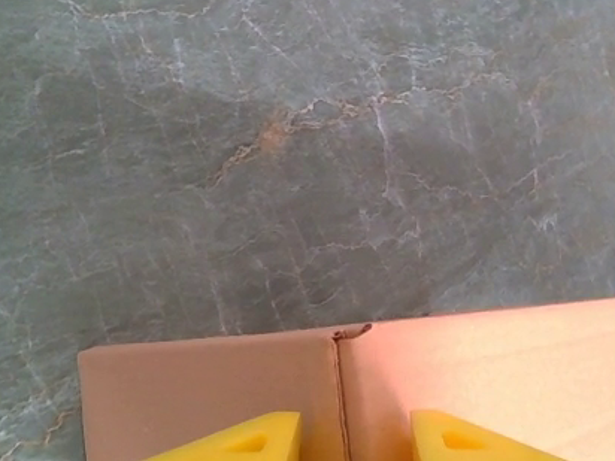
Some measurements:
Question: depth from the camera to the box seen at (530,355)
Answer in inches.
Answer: Around 4.9in.

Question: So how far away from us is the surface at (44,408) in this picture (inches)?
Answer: Estimated at 6.1in.

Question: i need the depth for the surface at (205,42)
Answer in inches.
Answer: Approximately 8.0in.

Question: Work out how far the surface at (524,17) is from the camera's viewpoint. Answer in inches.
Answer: Approximately 14.5in.

